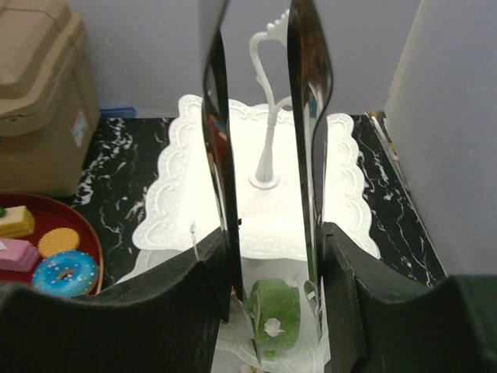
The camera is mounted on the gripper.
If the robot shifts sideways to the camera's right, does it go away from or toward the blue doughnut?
away from
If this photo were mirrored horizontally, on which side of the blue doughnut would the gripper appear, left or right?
left
